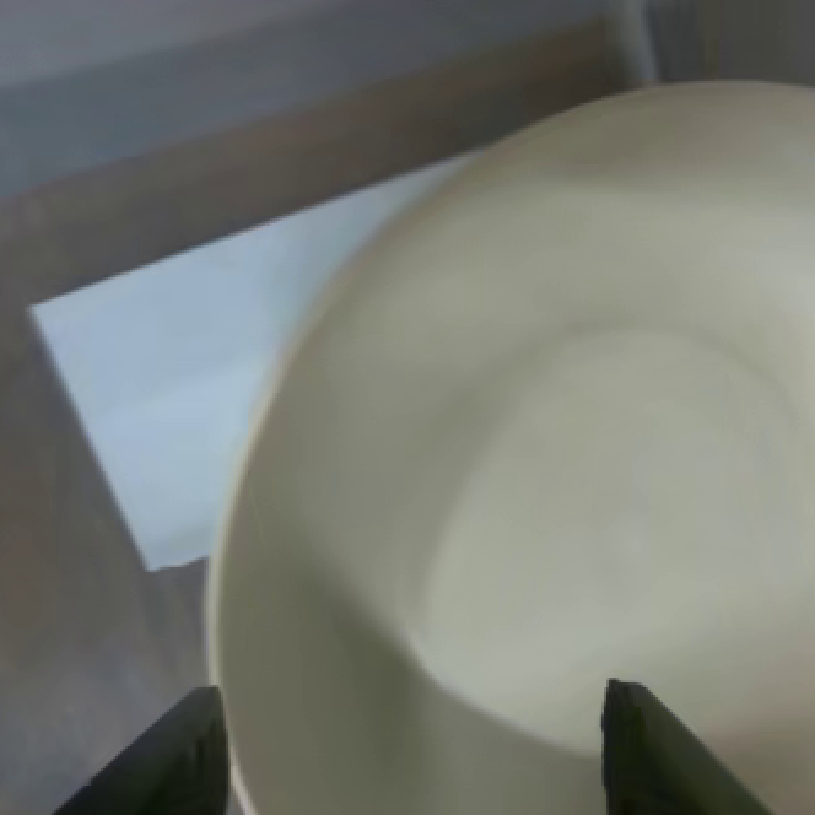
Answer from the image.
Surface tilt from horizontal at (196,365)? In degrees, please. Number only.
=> 1
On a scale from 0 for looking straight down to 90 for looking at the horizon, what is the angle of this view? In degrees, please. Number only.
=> 13
